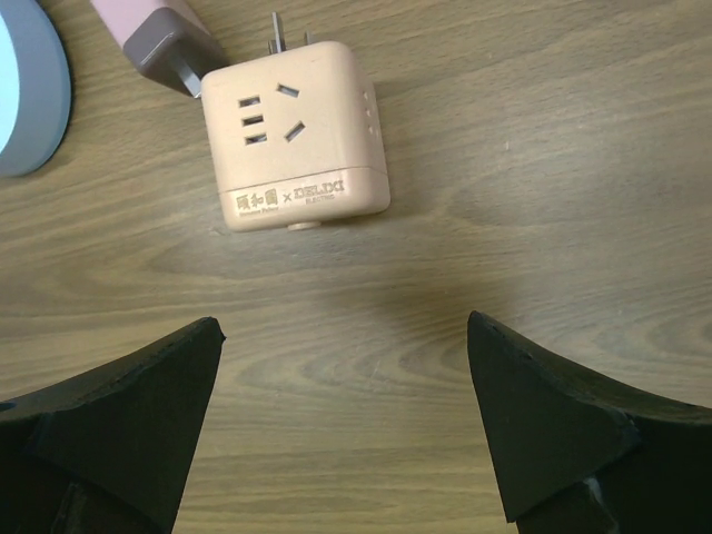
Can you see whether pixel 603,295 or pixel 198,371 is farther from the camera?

Pixel 603,295, by depth.

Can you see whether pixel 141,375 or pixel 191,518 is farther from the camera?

Pixel 191,518, by depth.

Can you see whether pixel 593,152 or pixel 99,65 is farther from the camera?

Pixel 99,65, by depth.

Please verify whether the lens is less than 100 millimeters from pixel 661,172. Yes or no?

no

